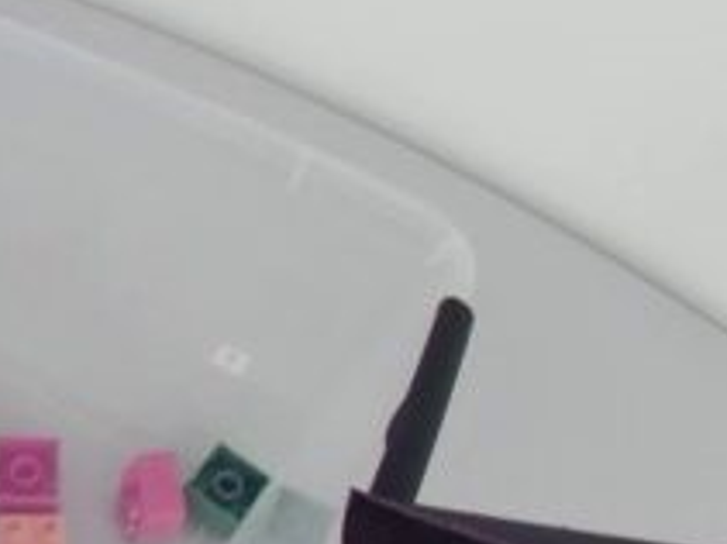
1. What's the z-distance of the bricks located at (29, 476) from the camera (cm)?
I'd say 31.3 cm.
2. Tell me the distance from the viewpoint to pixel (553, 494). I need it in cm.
Roughly 44.2 cm.
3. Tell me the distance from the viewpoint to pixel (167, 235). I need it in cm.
Pixel (167, 235) sits about 30.5 cm away.
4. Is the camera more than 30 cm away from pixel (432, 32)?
Yes
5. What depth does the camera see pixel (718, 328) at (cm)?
I'd estimate 61.9 cm.
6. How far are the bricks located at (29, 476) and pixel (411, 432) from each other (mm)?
approx 197 mm
